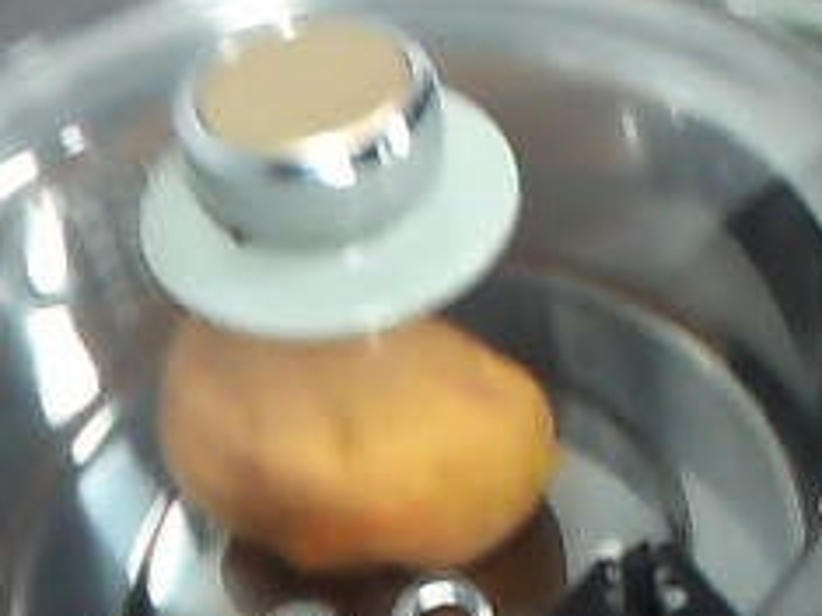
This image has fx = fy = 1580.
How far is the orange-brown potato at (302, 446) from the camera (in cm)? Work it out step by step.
Real size: about 8.5 cm
Edges: (162, 446), (554, 446)
Apparent size = 554 - 162 = 392 px
Depth = focal length * real size / apparent size = 1580 * 8.5 / 392 = 34.3 cm
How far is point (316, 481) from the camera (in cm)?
33.0
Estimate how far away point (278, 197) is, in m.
0.266
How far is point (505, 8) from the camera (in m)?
0.388
